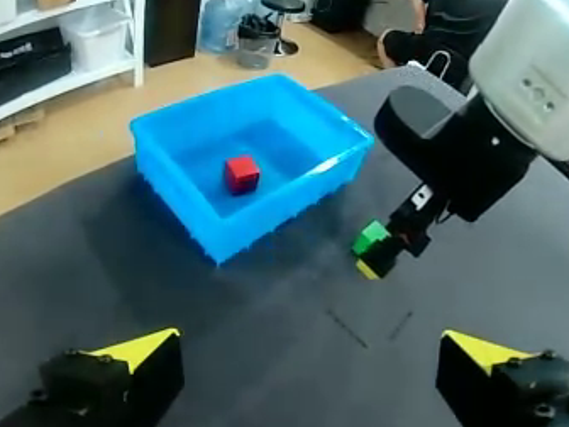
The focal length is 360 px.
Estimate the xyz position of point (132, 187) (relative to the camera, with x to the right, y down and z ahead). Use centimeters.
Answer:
(-17.1, -2.9, 37.5)

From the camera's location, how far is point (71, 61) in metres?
1.45

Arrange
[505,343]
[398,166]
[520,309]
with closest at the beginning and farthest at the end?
[505,343]
[520,309]
[398,166]

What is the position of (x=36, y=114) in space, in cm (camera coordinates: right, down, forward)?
(-118.9, -45.7, 134.8)

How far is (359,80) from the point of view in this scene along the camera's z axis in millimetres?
665

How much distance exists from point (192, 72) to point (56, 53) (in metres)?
0.80

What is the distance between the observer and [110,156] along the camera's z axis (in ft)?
4.41

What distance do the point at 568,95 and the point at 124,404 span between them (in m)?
0.22

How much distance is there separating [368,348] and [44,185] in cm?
136.6

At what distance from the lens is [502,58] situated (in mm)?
158

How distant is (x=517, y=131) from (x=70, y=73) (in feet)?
6.04

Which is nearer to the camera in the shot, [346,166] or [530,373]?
[530,373]

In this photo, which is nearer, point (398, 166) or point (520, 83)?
point (520, 83)

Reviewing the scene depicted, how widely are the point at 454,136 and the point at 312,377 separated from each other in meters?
0.22

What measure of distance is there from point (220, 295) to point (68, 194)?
0.695 ft

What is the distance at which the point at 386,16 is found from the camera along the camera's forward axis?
2.71 meters

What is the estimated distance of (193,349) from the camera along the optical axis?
27.7 centimetres

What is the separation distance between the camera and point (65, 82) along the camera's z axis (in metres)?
1.39

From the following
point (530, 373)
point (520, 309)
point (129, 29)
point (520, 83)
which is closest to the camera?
point (530, 373)

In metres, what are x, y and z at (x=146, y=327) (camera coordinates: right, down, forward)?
(-0.120, 0.098, 0.280)

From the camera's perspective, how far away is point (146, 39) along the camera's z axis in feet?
5.60

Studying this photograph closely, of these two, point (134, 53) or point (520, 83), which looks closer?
point (520, 83)

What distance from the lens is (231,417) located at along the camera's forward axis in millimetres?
242
